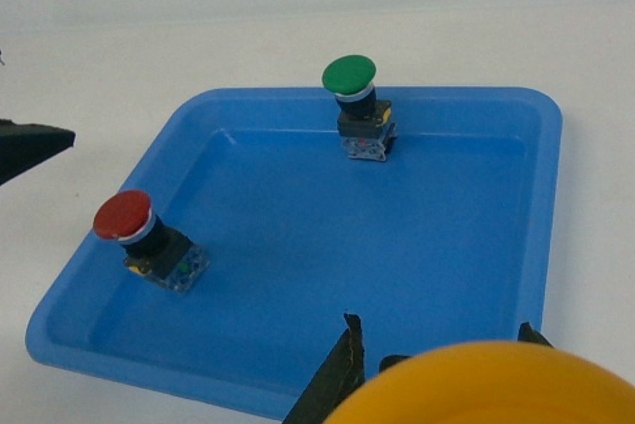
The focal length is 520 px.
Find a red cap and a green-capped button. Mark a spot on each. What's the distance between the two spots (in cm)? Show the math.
Red cap: pixel (122, 216), depth ≈ 32.2 cm
Green-capped button: pixel (350, 72), depth ≈ 35.6 cm
Offset in the image plane ≈ 17.0 cm
Depth offset = 35.6 − 32.2 = 3.4 cm
Total distance = √(offset in the image plane² + depth offset²) = √(17.0² + 3.4²) = 17.3 cm
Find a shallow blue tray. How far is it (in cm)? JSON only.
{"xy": [426, 242], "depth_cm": 34.9}
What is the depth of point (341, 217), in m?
0.380
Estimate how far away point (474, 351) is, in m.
0.073
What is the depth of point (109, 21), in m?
0.688
